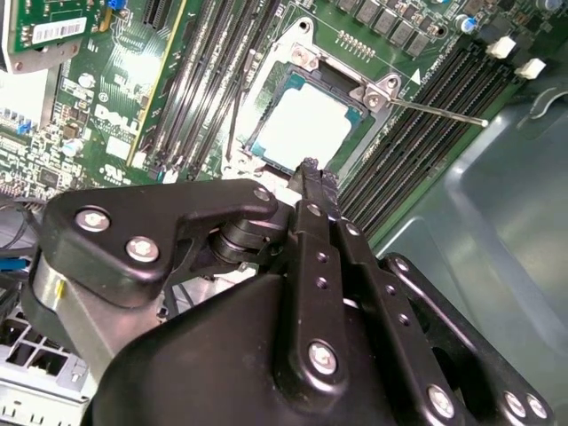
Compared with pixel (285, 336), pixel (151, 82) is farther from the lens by 13 centimetres.
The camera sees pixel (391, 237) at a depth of 24 centimetres.
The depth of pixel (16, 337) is 24 centimetres.
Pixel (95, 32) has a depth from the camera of 18 centimetres.
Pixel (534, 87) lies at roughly 18 centimetres from the camera.
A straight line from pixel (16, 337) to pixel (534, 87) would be 35 centimetres long.
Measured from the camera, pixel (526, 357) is 13 centimetres away.
